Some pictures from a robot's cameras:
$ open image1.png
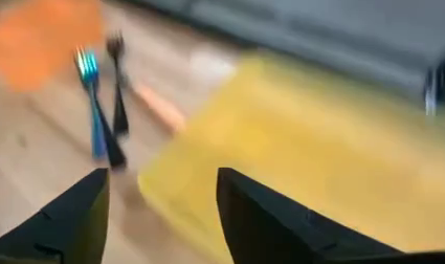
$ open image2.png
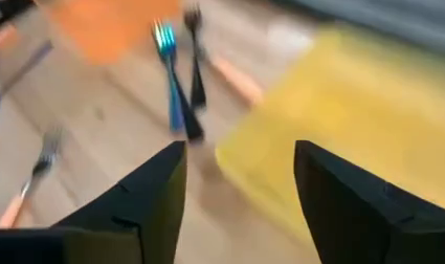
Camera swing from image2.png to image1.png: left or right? Right
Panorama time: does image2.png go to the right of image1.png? No
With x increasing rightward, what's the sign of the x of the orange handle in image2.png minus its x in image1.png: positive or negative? Positive
